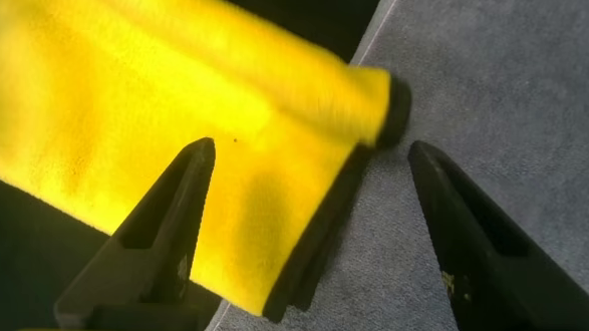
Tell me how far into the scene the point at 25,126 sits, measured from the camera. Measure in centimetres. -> approximately 17.2 centimeters
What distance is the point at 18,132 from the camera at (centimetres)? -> approximately 17.2 centimeters
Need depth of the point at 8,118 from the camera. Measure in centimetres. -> approximately 17.1 centimeters
